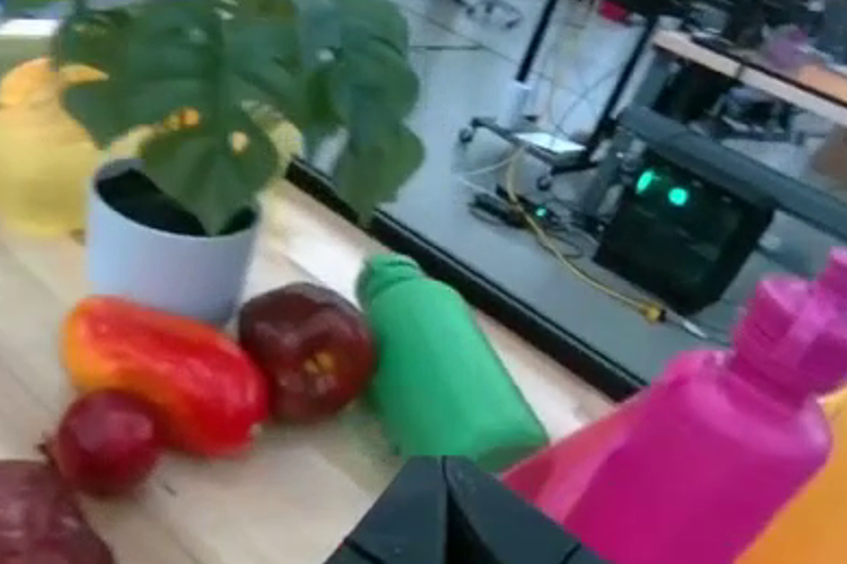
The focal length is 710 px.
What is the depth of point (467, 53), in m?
5.286
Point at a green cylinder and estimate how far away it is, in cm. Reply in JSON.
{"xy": [447, 399], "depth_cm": 36.3}
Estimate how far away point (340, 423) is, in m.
0.414
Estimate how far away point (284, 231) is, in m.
0.581
